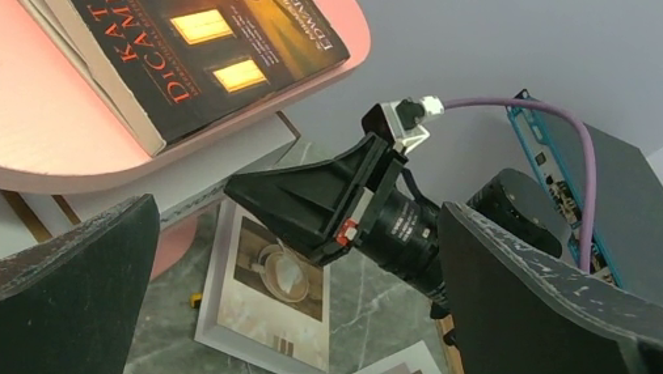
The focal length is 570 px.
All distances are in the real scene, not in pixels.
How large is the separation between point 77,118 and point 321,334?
0.49 m

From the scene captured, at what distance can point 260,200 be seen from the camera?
0.41 meters

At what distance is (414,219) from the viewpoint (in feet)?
1.40

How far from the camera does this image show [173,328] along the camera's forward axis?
62.6cm

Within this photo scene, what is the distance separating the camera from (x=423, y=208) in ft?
1.44

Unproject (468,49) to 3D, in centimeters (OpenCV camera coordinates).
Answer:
(20.2, -20.5, 82.8)

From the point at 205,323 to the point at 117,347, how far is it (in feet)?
1.67

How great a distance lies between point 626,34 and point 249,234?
615mm

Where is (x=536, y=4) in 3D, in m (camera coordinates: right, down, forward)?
(0.284, -0.254, 0.771)

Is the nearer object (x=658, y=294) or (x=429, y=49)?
(x=658, y=294)

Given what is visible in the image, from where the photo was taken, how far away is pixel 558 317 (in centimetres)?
7.9

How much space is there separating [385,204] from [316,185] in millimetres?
53

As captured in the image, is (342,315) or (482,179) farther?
(482,179)

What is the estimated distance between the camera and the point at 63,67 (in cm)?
25.8

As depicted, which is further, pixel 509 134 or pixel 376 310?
pixel 509 134

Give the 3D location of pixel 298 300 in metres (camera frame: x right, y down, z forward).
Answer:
(-0.040, 0.134, 0.688)

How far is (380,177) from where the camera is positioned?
0.43 m

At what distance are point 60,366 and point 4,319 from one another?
22 mm

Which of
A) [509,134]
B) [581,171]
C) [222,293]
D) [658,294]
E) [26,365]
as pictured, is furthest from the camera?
[509,134]

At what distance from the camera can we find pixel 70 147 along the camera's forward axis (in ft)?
0.78

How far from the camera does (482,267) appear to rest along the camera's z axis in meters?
0.11

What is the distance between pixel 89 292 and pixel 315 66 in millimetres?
285

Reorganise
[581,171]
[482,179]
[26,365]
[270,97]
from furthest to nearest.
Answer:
1. [482,179]
2. [581,171]
3. [270,97]
4. [26,365]
